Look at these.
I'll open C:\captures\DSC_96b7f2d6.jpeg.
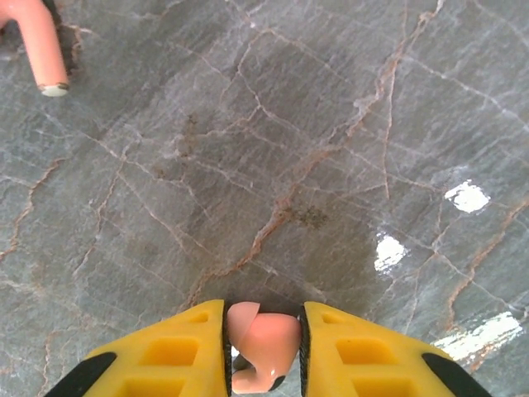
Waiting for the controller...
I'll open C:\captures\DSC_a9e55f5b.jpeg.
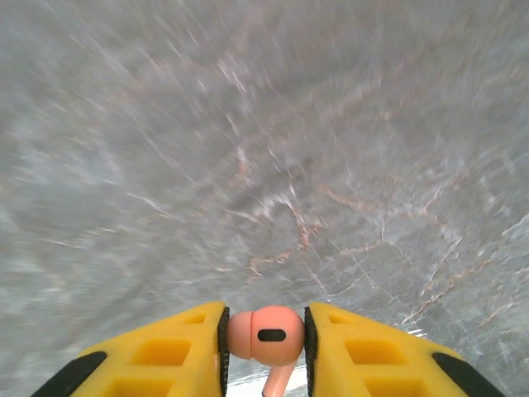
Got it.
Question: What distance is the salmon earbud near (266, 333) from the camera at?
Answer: Maybe 8.3 cm.

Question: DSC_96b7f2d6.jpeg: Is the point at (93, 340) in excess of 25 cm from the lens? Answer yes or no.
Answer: No.

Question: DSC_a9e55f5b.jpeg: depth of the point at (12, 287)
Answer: The camera is 17.8 cm from the point at (12, 287).

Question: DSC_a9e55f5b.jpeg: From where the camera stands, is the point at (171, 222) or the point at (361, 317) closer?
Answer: The point at (361, 317), by the look of it.

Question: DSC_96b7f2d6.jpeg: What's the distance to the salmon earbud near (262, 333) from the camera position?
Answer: 8.5 cm.

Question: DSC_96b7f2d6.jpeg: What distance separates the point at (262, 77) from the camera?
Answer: Roughly 7.5 cm.

